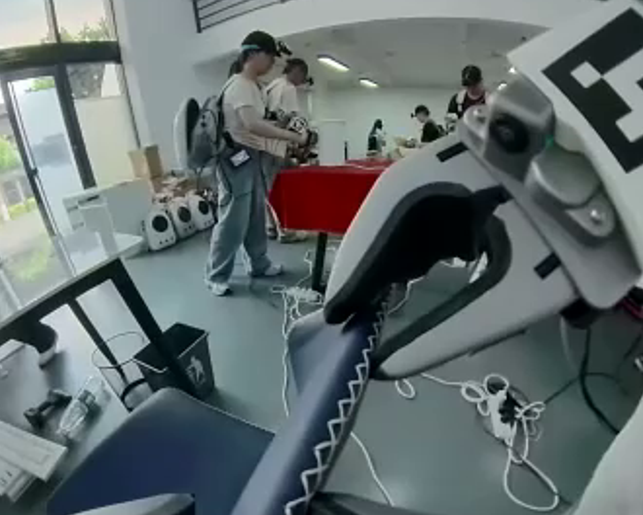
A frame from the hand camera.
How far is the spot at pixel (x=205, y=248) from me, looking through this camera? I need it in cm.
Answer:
around 282.8 centimeters
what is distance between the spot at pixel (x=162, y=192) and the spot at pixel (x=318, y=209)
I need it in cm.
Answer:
around 309.9 centimeters
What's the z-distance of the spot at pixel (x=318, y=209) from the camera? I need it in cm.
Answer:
around 154.5 centimeters
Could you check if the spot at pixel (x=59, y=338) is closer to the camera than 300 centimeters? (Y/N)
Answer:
Y
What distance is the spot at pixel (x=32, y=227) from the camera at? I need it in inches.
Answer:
around 103.6 inches
